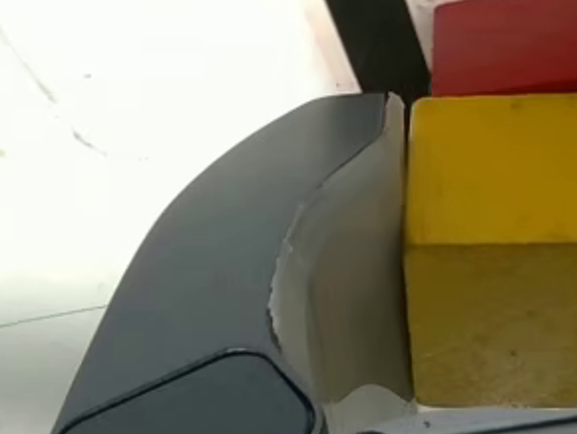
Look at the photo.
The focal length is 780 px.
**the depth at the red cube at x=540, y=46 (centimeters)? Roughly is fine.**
Looks like 15 cm.

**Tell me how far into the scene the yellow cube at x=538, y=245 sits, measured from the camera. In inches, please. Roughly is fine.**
Maybe 4 in.

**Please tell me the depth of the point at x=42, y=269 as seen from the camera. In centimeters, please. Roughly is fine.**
25 cm or so.

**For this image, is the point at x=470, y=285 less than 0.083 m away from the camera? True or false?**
False

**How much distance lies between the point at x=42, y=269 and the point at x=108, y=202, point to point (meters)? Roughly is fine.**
~0.04 m

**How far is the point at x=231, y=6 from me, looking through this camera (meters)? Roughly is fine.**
Close to 0.18 m.

